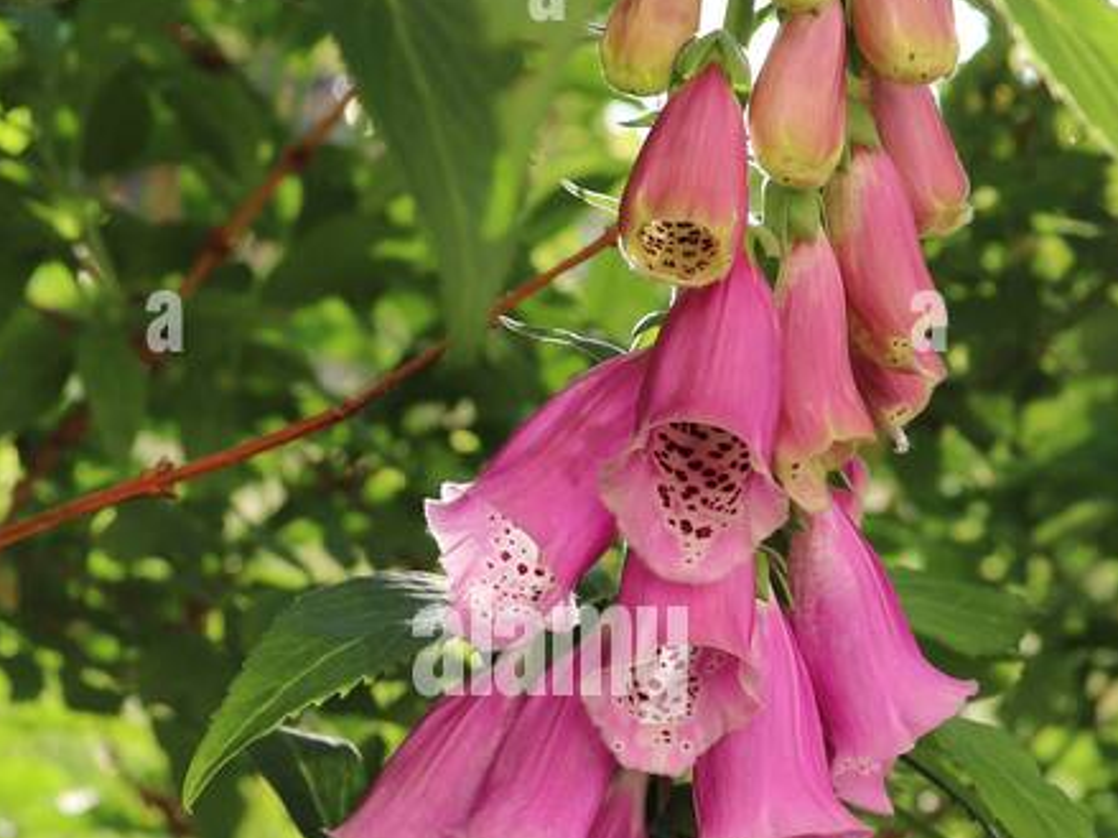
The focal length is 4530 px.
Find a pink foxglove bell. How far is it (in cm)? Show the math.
Location: (706, 436)
Edges: (681, 574), (744, 248)
Size in pixels = sqrt((744 - 681)**2 + (574 - 248)**2) = 332 px
Actual size ~ 4.7 cm
Distance from the camera = focal length * actual size / size in pixels = 4530 * 4.7 / 332 = 64.1 cm
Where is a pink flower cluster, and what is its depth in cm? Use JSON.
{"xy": [701, 604], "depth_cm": 63.7}
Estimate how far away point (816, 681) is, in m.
0.664
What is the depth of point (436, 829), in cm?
66.1
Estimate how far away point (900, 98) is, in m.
0.633
